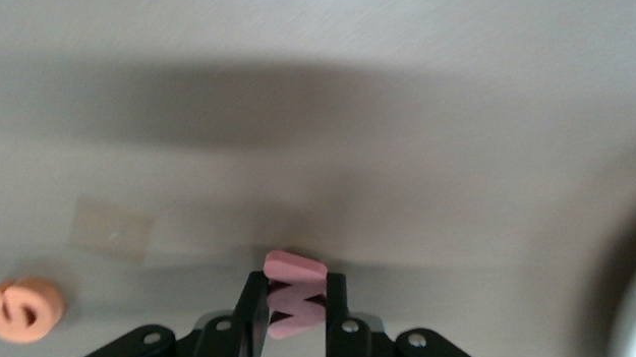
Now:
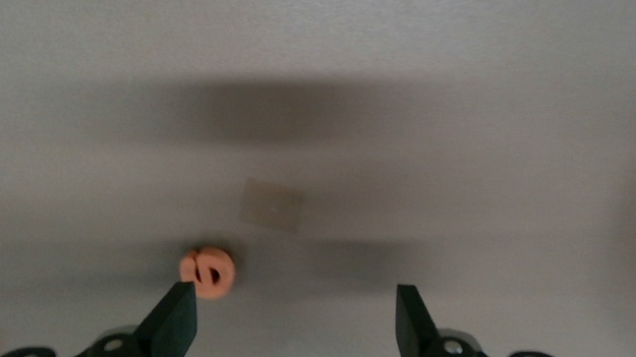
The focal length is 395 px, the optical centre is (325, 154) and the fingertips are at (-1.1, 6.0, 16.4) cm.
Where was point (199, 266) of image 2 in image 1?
[8, 302]
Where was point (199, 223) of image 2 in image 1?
[15, 248]
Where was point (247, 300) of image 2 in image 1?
[70, 342]
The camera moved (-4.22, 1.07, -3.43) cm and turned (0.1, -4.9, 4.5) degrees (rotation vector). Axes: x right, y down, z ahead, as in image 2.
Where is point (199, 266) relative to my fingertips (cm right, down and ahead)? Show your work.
Match in image 1: (8, 302)
Lens distortion: small
Without the rotation = (8, 302) rotated by (-0.1, 4.9, -4.5) degrees = (71, 316)
Shift in x = 71 - 199 = -128 px
Pixels from centre = 71 - 325 = -254 px
Depth = (focal length * move right - pixels from centre * move ahead) / shift = (395 * (-4.22) - (-254) * (-3.43)) / (-128) = (-1666.9 - 871.22) / (-128) = -2538.12 / (-128) = 19.8 cm
Right of the camera = (x - centre x) * depth / focal length = (199 - 325) * 19.8 / 395 = -6.3 cm
Down from the camera = (y - centre y) * depth / focal length = (266 - 154) * 19.8 / 395 = 5.6 cm
Offset = (right, down, depth) - fingertips = (-6.3, 5.6, 19.8) - (-1.1, 6.0, 16.4) = (-5.2, -0.4, 3.4) cm
Is that point where the fingertips would close? no
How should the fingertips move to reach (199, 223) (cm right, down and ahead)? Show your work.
Match in image 1: (15, 248)
Lens distortion: small
Without the rotation = (15, 248) rotated by (-0.1, 4.9, -4.5) degrees = (74, 265)
Shift in x = 74 - 199 = -125 px
Pixels from centre = 74 - 325 = -251 px
Depth = (focal length * move right - pixels from centre * move ahead) / shift = (395 * (-4.22) - (-251) * (-3.43)) / (-125) = (-1666.9 - 860.93) / (-125) = -2527.83 / (-125) = 20.2 cm
Right of the camera = (x - centre x) * depth / focal length = (199 - 325) * 20.2 / 395 = -6.4 cm
Down from the camera = (y - centre y) * depth / focal length = (223 - 154) * 20.2 / 395 = 3.5 cm
Offset = (right, down, depth) - fingertips = (-6.4, 3.5, 20.2) - (-1.1, 6.0, 16.4) = (-5.3, -2.5, 3.8) cm
Is that point where the fingertips would close? no
